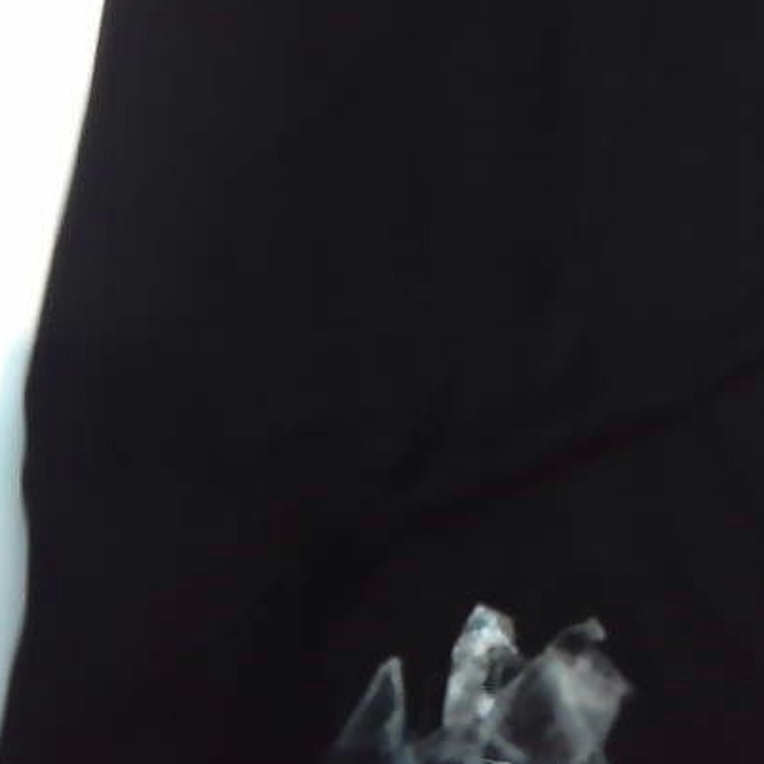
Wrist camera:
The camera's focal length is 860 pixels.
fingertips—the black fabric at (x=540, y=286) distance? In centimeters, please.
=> 14.0
